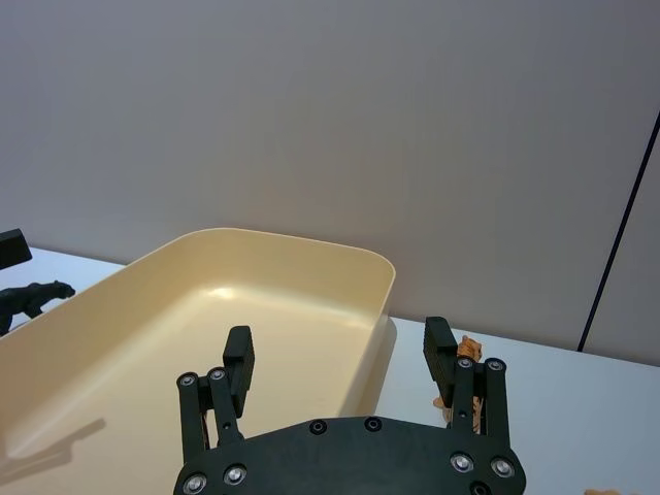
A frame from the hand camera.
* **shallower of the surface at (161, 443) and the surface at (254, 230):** The surface at (161, 443).
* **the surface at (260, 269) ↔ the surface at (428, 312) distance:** 19.9 centimetres.
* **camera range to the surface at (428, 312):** 45.5 centimetres.
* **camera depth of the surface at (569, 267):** 38.9 centimetres.
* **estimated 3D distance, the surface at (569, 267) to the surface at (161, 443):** 39.2 centimetres.
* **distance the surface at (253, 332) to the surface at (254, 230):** 12.0 centimetres.
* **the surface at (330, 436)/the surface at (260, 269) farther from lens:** The surface at (260, 269).
